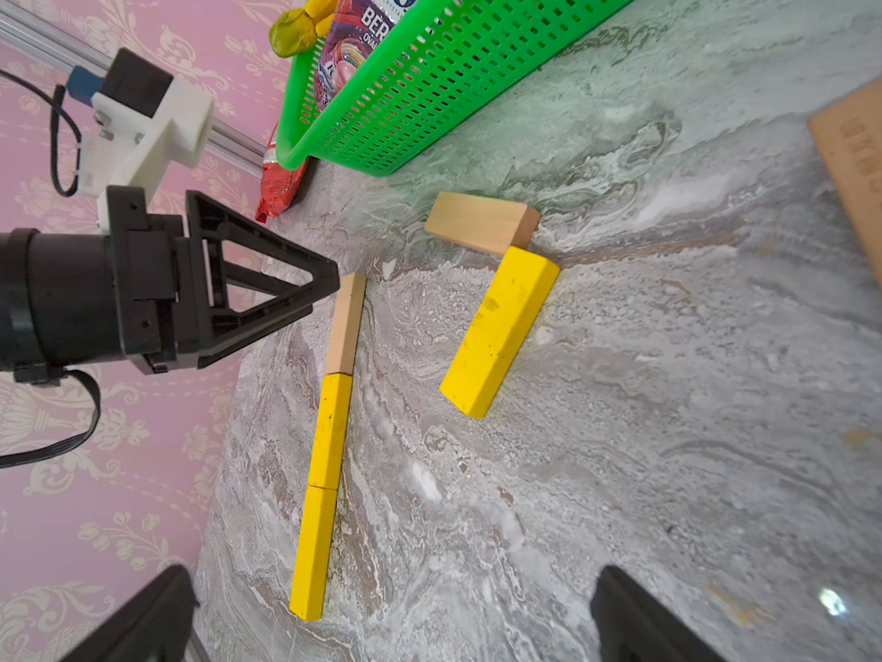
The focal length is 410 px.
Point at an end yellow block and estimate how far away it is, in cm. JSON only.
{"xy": [528, 274], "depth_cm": 22.2}
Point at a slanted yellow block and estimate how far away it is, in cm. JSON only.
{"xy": [335, 384], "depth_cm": 36.3}
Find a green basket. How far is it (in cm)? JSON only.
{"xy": [467, 43], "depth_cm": 25.0}
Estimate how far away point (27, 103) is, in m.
0.574
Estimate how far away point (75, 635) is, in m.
0.564
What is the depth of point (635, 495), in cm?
17.0
